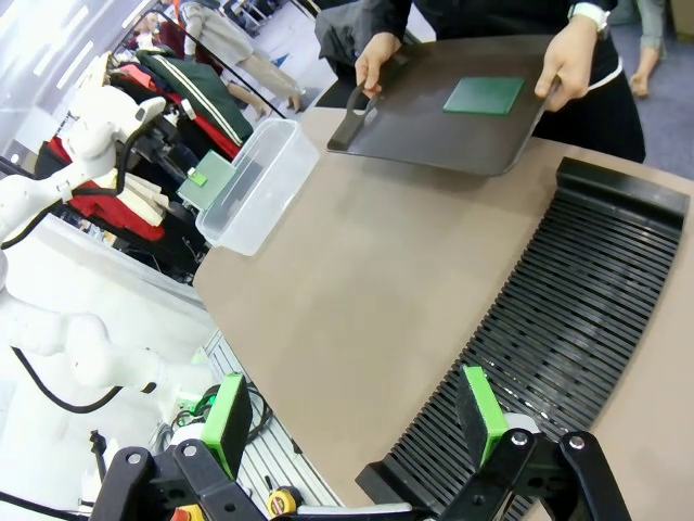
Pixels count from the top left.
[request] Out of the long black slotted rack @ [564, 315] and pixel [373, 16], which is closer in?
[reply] The long black slotted rack @ [564, 315]
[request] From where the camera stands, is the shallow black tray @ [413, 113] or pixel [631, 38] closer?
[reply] The shallow black tray @ [413, 113]
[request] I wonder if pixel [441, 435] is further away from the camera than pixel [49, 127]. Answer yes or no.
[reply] No
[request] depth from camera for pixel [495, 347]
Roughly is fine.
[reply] 0.43 m
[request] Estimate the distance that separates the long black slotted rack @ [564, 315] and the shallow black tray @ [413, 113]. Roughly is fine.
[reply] 0.42 m
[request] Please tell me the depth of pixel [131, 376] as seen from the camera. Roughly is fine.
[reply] 0.85 m
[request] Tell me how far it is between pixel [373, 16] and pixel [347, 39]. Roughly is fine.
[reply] 1.28 m
